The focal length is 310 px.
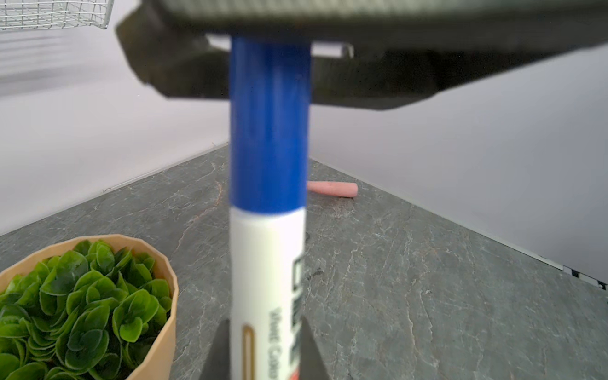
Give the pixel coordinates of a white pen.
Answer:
(266, 295)

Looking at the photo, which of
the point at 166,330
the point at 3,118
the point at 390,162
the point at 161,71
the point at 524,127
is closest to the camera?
the point at 161,71

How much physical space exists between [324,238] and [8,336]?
0.377 m

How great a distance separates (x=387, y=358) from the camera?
35.5 cm

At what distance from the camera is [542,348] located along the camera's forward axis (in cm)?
40.3

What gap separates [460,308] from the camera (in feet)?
1.403

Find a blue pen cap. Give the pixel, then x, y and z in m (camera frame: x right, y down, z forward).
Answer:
(269, 123), at (-0.005, -0.009, 0.046)

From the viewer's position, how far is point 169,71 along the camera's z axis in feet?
0.189

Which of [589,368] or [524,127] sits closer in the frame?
[589,368]

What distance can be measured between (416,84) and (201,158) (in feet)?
1.939

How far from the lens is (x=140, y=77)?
5.5 cm

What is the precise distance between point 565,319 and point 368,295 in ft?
0.778

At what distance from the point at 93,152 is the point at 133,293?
353mm

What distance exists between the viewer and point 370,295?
0.418 metres

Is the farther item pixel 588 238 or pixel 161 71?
pixel 588 238

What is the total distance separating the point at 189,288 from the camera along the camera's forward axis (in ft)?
1.215

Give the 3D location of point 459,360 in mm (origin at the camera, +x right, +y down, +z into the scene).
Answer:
(157, 164, 370)

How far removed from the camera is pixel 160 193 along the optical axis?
507mm

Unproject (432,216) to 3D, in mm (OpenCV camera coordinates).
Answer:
(214, 39, 581)
